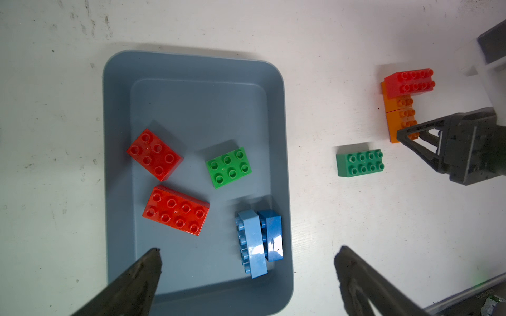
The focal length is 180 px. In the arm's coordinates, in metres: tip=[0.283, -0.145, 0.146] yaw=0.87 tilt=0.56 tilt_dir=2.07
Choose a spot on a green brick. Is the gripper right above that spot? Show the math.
Green brick: at (229, 167)
Where the gripper would land: (226, 203)
Gap right in the image ≈ 0.002 m
Gap up in the image ≈ 0.043 m
Image right, in the arm's axes = (cos(yaw), sin(yaw)) = (cos(0.87), sin(0.87)) = (0.645, 0.764)
Image up, in the arm's axes = (-sin(yaw), cos(yaw)) = (-0.764, 0.645)
Move = gap right × image right + gap up × image up = 0.002 × (0.645, 0.764) + 0.043 × (-0.764, 0.645) = (-0.032, 0.029) m
New position = tip + move = (0.283, -0.145) + (-0.032, 0.029) = (0.251, -0.116) m
Length of the move = √((-0.032)² + 0.029²) = 0.043 m
Lined up (within 0.02 m)? 0.043 ≥ 0.02, so no
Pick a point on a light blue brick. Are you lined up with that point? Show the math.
Light blue brick: at (246, 220)
Where the gripper would land: (226, 203)
Gap right in the image ≈ 0.020 m
Gap up in the image ≈ -0.012 m
Image right, in the arm's axes = (cos(yaw), sin(yaw)) = (cos(0.87), sin(0.87)) = (0.645, 0.764)
Image up, in the arm's axes = (-sin(yaw), cos(yaw)) = (-0.764, 0.645)
Move = gap right × image right + gap up × image up = 0.020 × (0.645, 0.764) + (-0.012) × (-0.764, 0.645) = (0.022, 0.008) m
New position = tip + move = (0.283, -0.145) + (0.022, 0.008) = (0.305, -0.137) m
Length of the move = √(0.022² + 0.008²) = 0.023 m
Lined up (within 0.02 m)? 0.023 ≥ 0.02, so no
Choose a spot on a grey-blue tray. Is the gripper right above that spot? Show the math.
Grey-blue tray: at (209, 103)
Where the gripper would land: (226, 203)
Gap right in the image ≈ -0.022 m
Gap up in the image ≈ 0.119 m
Image right, in the arm's axes = (cos(yaw), sin(yaw)) = (cos(0.87), sin(0.87)) = (0.645, 0.764)
Image up, in the arm's axes = (-sin(yaw), cos(yaw)) = (-0.764, 0.645)
Move = gap right × image right + gap up × image up = -0.022 × (0.645, 0.764) + 0.119 × (-0.764, 0.645) = (-0.105, 0.060) m
New position = tip + move = (0.283, -0.145) + (-0.105, 0.060) = (0.178, -0.085) m
Length of the move = √((-0.105)² + 0.060²) = 0.121 m
Lined up (within 0.02 m)? 0.121 ≥ 0.02, so no
